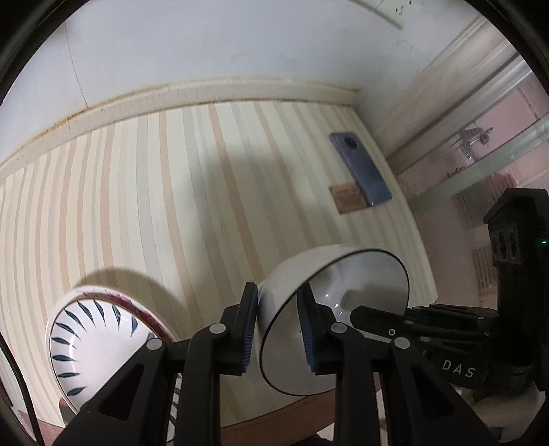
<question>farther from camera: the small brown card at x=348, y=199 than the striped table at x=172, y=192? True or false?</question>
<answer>True</answer>
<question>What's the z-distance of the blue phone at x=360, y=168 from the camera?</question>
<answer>~346 millimeters</answer>
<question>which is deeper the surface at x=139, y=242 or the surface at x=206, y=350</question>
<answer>The surface at x=139, y=242</answer>
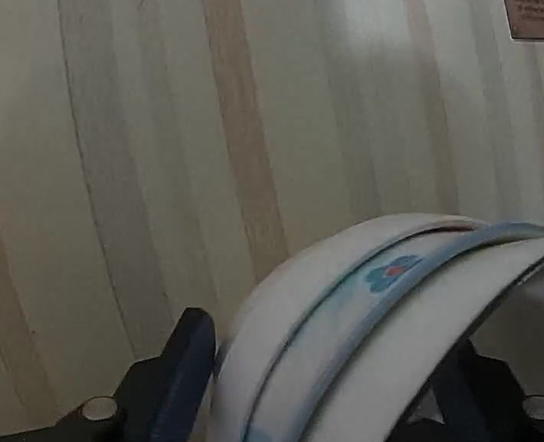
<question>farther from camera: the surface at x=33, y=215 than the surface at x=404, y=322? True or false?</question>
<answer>True</answer>
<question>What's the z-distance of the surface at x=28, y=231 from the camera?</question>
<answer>~117 millimeters</answer>
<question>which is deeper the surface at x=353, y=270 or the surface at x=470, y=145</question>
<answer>The surface at x=470, y=145</answer>
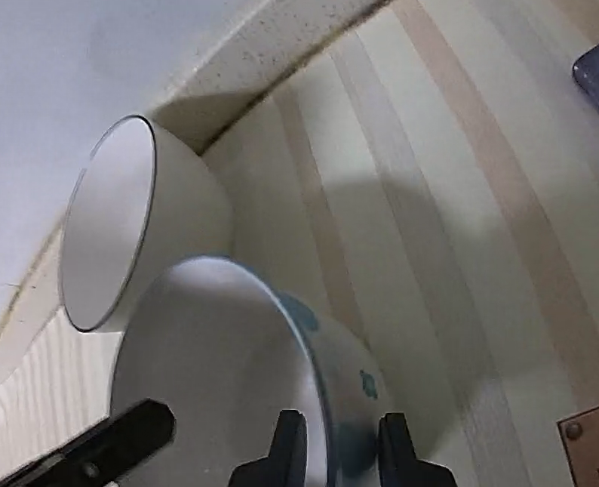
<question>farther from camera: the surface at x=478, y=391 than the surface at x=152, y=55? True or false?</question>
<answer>False</answer>
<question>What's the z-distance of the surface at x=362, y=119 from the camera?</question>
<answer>~200 millimeters</answer>
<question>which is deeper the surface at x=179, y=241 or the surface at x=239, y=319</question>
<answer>The surface at x=179, y=241</answer>
